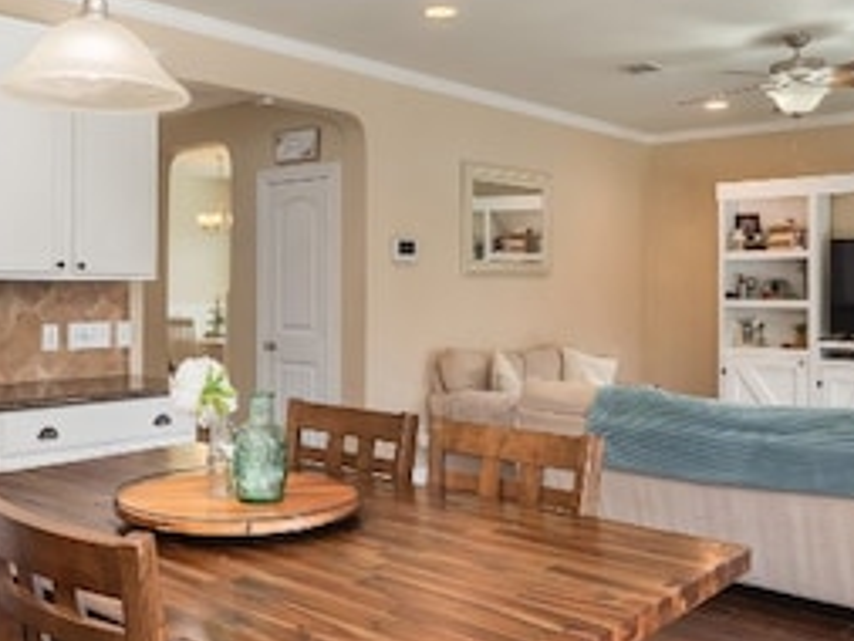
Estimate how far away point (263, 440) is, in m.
1.932
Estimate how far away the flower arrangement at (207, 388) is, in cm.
202.7
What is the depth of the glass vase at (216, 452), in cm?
212.7
